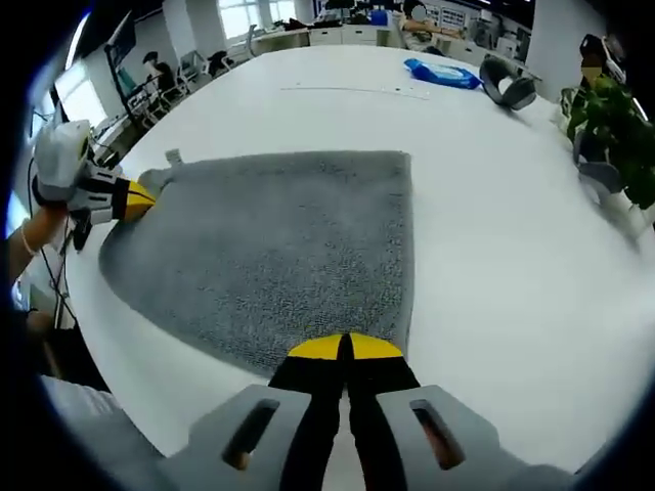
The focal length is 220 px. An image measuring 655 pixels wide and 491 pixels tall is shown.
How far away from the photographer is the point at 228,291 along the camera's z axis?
0.13 meters

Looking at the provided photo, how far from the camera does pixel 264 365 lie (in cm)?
11.1

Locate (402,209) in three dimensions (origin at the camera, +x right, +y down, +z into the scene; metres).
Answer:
(0.046, -0.022, 0.152)

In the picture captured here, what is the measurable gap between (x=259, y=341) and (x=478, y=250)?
176mm

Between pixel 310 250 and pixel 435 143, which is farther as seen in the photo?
pixel 435 143

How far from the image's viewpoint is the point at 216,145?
0.26 m

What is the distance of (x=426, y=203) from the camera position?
0.18 m

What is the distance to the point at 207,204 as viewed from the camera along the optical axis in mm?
179

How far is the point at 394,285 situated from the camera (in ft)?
0.42

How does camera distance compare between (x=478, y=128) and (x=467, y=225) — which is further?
(x=478, y=128)

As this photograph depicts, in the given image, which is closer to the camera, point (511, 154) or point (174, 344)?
point (174, 344)

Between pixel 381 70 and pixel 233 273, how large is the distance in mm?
528

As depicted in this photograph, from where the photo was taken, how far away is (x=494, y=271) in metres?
0.14

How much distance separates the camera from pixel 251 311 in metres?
0.13

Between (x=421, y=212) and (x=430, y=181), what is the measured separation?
42mm

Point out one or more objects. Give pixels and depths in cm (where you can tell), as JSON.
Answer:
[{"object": "table", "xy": [512, 256], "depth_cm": 14.5}, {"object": "thin strip", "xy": [358, 89], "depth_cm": 32.1}, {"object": "label", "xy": [174, 157]}, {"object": "towel", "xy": [287, 240], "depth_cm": 14.6}]

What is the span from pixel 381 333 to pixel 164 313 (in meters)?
0.17

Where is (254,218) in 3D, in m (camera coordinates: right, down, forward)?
(-0.066, -0.016, 0.160)
